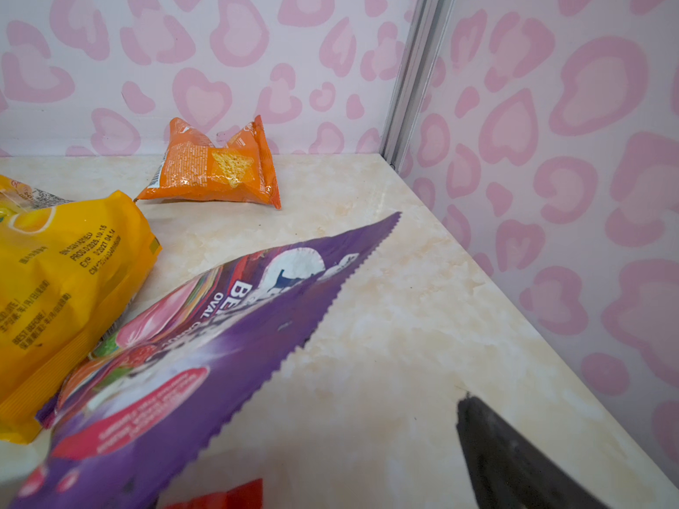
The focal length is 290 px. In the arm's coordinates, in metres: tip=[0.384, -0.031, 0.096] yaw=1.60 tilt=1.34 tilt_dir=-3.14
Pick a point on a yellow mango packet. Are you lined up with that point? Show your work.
Yellow mango packet: at (24, 268)
Going straight down, the gripper lands at: (294, 492)
Error right in the image ≈ -0.140 m
Error up in the image ≈ 0.067 m
Image right, in the arm's axes = (cos(yaw), sin(yaw)) = (cos(1.60), sin(1.60)) = (-0.029, 1.000)
Image up, in the arm's axes = (-sin(yaw), cos(yaw)) = (-1.000, -0.029)
Move = error right * image right + error up * image up = -0.140 * (-0.029, 1.000) + 0.067 * (-1.000, -0.029) = (-0.063, -0.142) m
Goal = tip + move = (0.384, -0.031) + (-0.063, -0.142) = (0.321, -0.173) m
Distance to move = sqrt((-0.063)^2 + (-0.142)^2) = 0.155 m
Lined up (within 0.02 m)? 0.155 >= 0.02, so no
